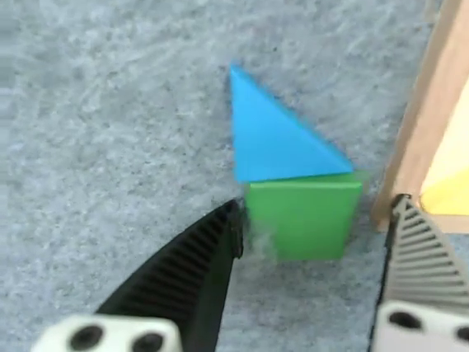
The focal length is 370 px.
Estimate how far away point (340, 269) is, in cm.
14.2
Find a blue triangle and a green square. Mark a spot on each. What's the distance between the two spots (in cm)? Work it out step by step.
Blue triangle: pixel (275, 147), depth ≈ 9.9 cm
Green square: pixel (305, 212), depth ≈ 11.3 cm
Gap in the image plane ≈ 2.1 cm
Depth gap = 11.3 - 9.9 = 1.4 cm
Total distance = sqrt(gap in the image plane^2 + depth gap^2) = sqrt(2.1^2 + 1.4^2) = 2.5 cm
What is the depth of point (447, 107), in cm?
10.0
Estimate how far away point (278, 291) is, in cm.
14.8
